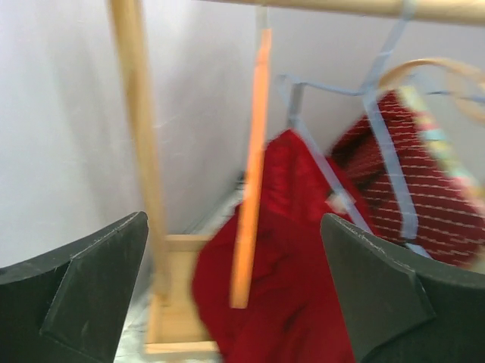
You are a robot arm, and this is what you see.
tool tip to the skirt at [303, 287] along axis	7.8 cm.
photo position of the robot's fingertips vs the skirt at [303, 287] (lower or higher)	Higher.
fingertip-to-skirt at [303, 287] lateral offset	9.8 cm right.
